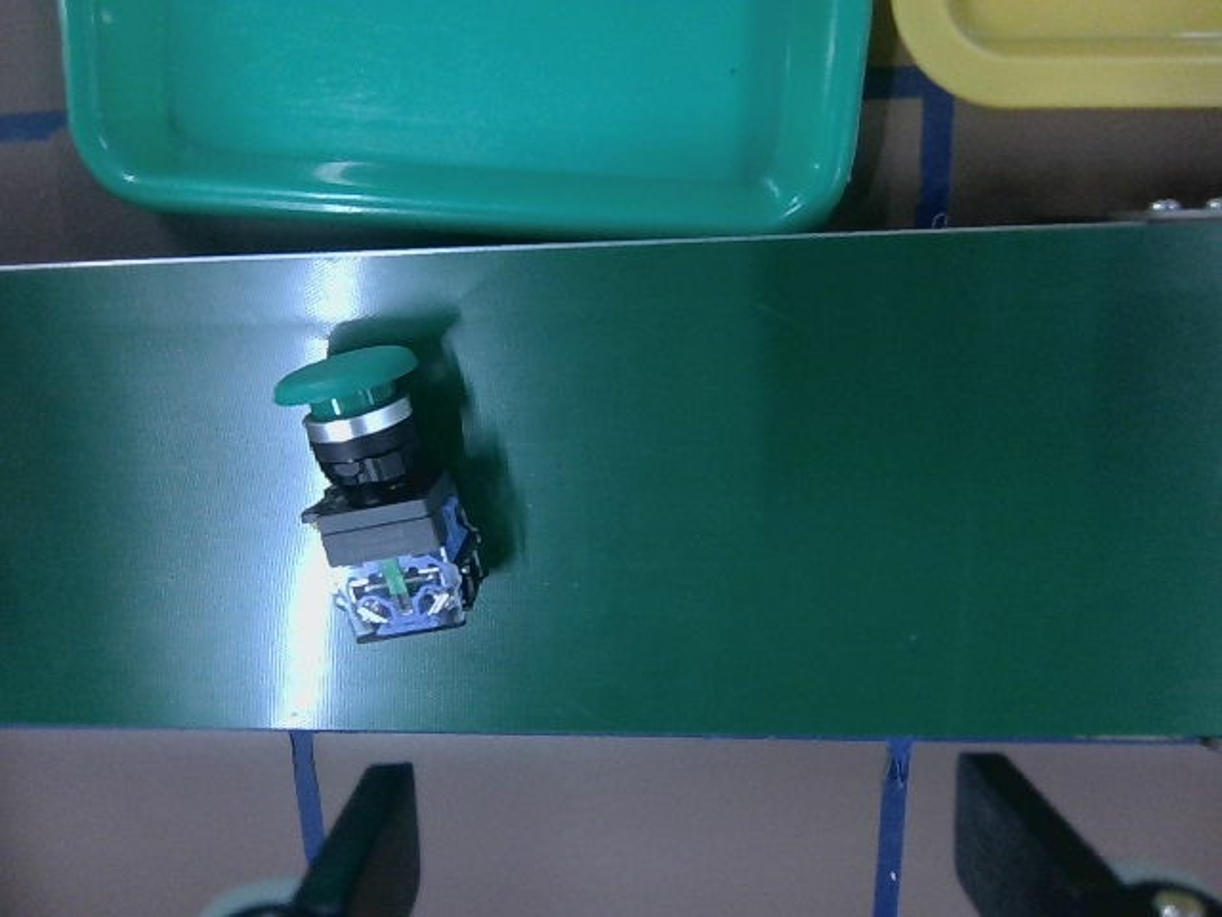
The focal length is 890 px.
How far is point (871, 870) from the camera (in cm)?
36.5
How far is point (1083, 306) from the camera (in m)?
0.232
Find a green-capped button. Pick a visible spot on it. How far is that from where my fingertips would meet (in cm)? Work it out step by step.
Where the fingertips would meet: at (680, 778), depth: about 16.0 cm
Green-capped button: at (350, 383), depth: about 22.6 cm
Forward = object depth - fingertip depth = 22.6 - 16.0 = 6.6 cm
Right of the fingertips: about -7.9 cm
Down from the fingertips: about -7.7 cm
Total distance = sqrt(forward^2 + right^2 + down^2) = sqrt(6.6^2 + (-7.9)^2 + (-7.7)^2) = 12.9 cm
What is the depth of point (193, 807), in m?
0.385
